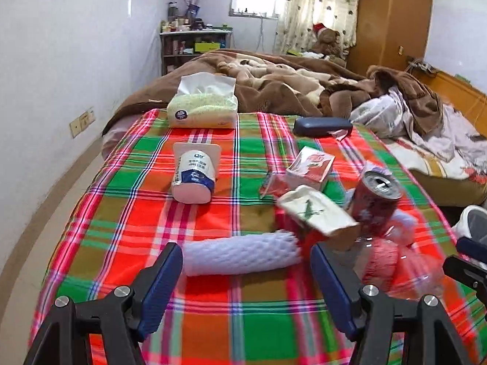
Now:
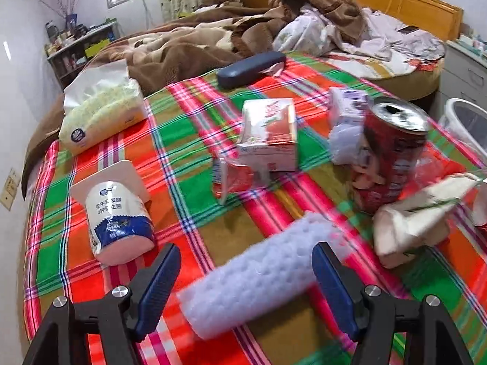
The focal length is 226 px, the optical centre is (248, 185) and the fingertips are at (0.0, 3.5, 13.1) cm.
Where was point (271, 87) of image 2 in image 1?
[329, 145]
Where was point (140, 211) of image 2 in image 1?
[213, 178]
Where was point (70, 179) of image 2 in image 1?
[161, 140]
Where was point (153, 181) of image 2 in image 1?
[224, 169]
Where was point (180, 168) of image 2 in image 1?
[244, 169]
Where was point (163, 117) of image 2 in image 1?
[246, 133]
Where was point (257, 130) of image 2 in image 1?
[302, 166]
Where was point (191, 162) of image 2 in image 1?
[253, 169]
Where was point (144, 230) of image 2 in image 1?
[211, 188]
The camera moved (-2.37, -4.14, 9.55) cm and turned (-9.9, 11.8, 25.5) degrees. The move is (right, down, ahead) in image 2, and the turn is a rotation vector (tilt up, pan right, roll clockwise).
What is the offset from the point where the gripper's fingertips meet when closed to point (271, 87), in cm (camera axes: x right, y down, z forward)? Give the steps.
Match in image 1: (329, 145)
Lens distortion: too large to triangulate
Estimated depth ~ 32.1 cm
Right of the camera ~ 3.4 cm
Down from the camera ~ -15.0 cm
Offset = (right, down, depth) - fingertips = (3.4, -15.0, 32.1) - (0.0, 3.5, 13.1) = (3.4, -18.5, 19.0) cm
Would the fingertips close on that exact spot? no
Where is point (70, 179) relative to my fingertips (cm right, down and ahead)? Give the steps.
Match in image 1: (161, 140)
Lens distortion: large, but it has little effect on this depth
With the camera's turn undone = (161, 140) rotated by (9.9, -11.8, -25.5) degrees = (76, 152)
Parallax in y = 152 - 179 = -27 px
Pixels from centre = 152 - 185 = -33 px
Depth = (focal length * move down - pixels from centre * move ahead) / parallax = (226 * (-4.14) - (-33) * 9.55) / (-27) = (-935.64 - (-315.15)) / (-27) = -620.49 / (-27) = 23.0 cm
Right of the camera ~ -23.5 cm
Down from the camera ~ -0.8 cm
Offset = (right, down, depth) - fingertips = (-23.5, -0.8, 23.0) - (0.0, 3.5, 13.1) = (-23.5, -4.3, 9.9) cm
Would the fingertips close on that exact spot? no
